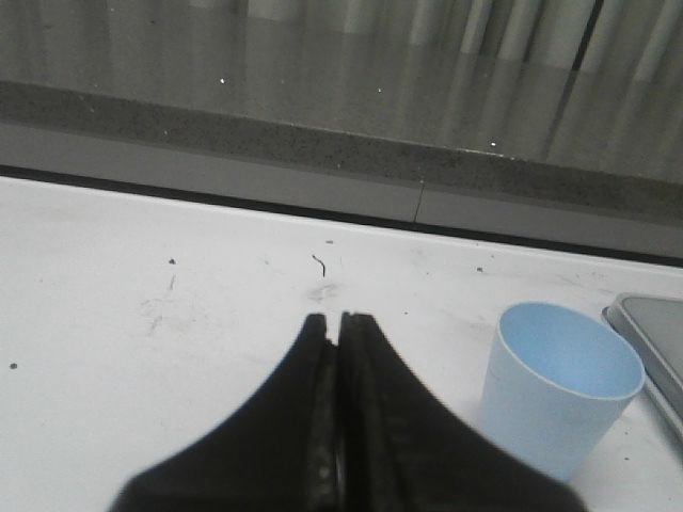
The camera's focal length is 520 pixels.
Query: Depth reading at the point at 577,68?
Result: 113.8 centimetres
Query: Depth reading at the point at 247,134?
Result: 50.3 centimetres
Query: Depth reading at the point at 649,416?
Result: 36.4 centimetres
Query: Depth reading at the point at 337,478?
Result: 7.8 centimetres
